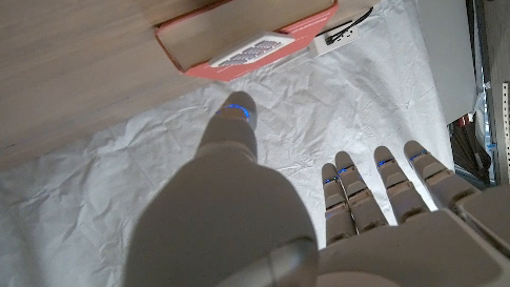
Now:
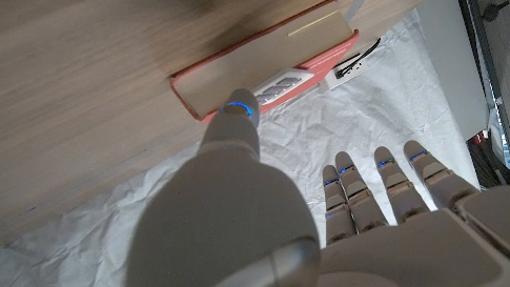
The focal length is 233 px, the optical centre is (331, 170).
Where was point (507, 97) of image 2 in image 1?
[495, 82]
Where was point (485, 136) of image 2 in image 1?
[470, 119]
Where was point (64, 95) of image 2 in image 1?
[55, 34]
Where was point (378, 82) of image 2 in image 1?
[368, 53]
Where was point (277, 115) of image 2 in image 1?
[264, 76]
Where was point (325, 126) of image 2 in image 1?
[312, 93]
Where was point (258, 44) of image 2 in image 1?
[241, 3]
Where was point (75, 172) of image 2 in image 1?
[57, 112]
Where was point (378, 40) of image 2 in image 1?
[370, 9]
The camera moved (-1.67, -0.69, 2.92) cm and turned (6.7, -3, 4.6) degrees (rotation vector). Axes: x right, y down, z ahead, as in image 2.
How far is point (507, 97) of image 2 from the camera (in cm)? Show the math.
Same point in image 1: (495, 82)
Lens distortion: small, but non-square pixels can throw off triangulation
Depth by eye ≈ 171.9 cm
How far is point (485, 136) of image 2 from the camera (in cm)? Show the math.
Same point in image 1: (470, 119)
Lens distortion: small
Without the rotation = (470, 119) rotated by (-6.7, 3, -4.6) degrees = (480, 134)
Parallax in x = 480 - 485 = -5 px, too small to triangulate
Depth by eye ≈ 196.0 cm
